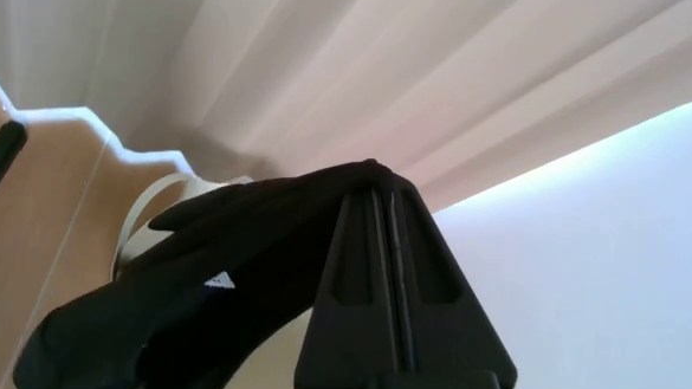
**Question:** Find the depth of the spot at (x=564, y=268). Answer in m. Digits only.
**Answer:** 0.68

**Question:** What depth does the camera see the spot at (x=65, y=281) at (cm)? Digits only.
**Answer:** 69

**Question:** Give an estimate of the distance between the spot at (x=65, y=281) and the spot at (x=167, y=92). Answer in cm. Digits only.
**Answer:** 41

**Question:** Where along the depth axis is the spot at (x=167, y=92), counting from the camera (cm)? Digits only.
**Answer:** 81

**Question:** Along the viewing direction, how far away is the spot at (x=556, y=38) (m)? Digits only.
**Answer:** 0.55

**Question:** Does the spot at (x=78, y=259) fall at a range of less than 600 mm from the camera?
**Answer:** No.

